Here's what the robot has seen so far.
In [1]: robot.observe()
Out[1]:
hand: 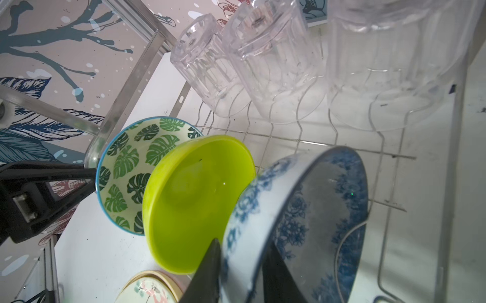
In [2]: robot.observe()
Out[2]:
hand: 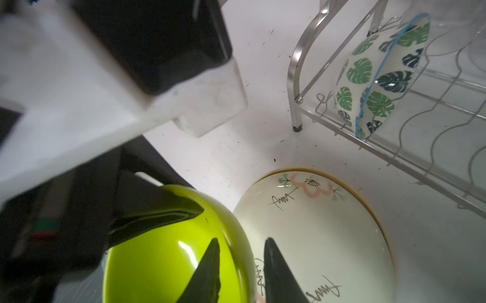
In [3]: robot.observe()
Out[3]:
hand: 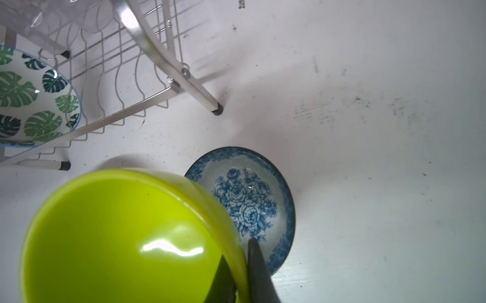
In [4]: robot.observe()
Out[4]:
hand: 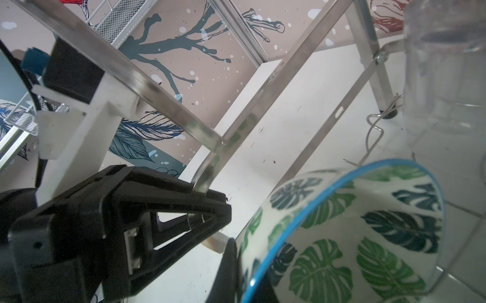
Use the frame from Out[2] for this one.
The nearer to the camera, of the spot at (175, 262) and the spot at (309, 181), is the spot at (175, 262).
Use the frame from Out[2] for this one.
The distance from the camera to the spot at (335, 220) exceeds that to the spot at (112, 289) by 100 mm.
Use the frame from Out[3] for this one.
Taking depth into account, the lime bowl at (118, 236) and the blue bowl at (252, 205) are 131 mm apart.
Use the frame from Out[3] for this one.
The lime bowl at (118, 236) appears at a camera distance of 108 mm.
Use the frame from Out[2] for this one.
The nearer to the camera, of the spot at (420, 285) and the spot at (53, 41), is the spot at (53, 41).
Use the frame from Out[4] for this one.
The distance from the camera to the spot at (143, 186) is 114 mm.
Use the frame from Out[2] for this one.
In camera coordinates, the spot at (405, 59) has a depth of 209 mm.
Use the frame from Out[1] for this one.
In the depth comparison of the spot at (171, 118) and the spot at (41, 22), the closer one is the spot at (171, 118).
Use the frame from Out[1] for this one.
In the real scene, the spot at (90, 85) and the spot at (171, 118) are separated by 579 mm, point to point.
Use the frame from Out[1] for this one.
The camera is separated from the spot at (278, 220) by 66 mm.
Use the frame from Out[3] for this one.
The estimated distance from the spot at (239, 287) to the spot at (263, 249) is 125 mm.
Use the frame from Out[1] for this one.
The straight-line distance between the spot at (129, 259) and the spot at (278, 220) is 388 mm.
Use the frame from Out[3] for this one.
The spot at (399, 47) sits 188 mm from the camera.
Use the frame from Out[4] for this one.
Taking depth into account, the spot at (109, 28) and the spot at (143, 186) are 495 mm apart.
